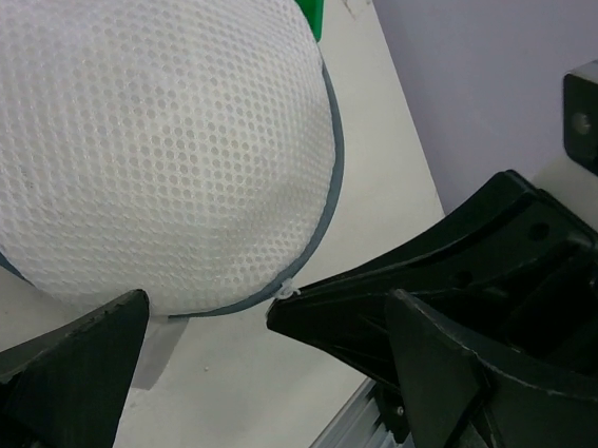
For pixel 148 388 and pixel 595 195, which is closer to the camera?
pixel 595 195

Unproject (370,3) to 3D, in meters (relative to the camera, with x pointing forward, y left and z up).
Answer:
(0.650, -0.113, 0.349)

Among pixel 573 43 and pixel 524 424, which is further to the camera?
pixel 573 43

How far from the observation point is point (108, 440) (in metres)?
0.112

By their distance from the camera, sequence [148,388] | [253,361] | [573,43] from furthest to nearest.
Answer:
1. [573,43]
2. [253,361]
3. [148,388]

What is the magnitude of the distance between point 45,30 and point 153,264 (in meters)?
0.084

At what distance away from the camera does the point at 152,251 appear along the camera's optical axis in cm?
14.9

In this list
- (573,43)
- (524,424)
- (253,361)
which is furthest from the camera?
(573,43)

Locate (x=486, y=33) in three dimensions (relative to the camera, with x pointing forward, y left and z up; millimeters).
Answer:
(620, -283, 288)

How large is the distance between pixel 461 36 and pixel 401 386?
2.144ft

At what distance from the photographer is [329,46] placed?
1.736 feet

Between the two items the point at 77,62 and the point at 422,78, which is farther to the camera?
the point at 422,78

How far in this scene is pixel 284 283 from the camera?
18.1 centimetres

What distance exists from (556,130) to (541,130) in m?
0.019

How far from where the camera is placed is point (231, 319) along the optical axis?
326mm

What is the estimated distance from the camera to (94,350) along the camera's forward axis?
0.104m

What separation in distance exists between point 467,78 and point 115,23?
2.072ft

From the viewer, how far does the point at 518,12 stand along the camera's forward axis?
59.1cm

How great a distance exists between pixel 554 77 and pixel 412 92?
207mm

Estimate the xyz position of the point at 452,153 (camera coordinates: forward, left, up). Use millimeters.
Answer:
(698, -261, 120)

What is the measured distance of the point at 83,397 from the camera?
9.8 centimetres

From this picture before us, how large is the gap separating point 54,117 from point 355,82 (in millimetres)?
485

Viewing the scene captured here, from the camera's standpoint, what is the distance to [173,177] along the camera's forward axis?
0.146 metres
